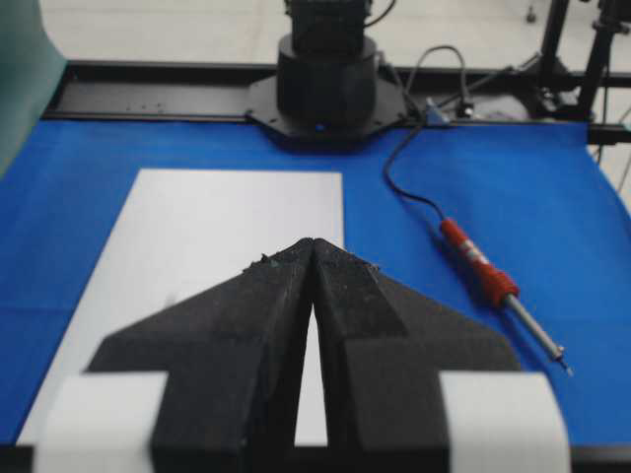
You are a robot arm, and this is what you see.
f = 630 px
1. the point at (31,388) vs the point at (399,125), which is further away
the point at (399,125)
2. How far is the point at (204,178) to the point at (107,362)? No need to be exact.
0.57 metres
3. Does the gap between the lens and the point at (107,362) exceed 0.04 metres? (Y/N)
Y
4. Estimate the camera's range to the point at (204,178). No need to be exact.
0.64 metres
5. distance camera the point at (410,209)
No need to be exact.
0.60 metres
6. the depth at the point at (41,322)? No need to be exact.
0.47 metres
